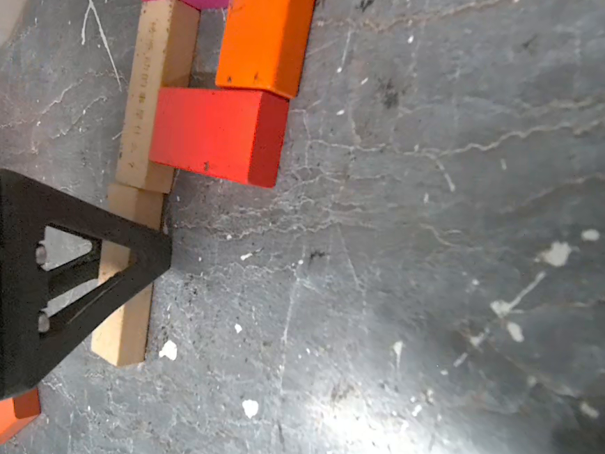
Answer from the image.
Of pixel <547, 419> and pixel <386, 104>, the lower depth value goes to pixel <547, 419>.
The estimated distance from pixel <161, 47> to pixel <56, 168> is 13.5 centimetres.
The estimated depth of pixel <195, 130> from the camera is 17.9 centimetres.
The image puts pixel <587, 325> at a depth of 11.0 centimetres.
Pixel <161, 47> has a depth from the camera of 19.7 centimetres.
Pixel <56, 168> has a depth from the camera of 28.6 centimetres.
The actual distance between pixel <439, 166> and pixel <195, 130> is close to 9.4 centimetres.
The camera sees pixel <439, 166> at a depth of 13.4 centimetres.
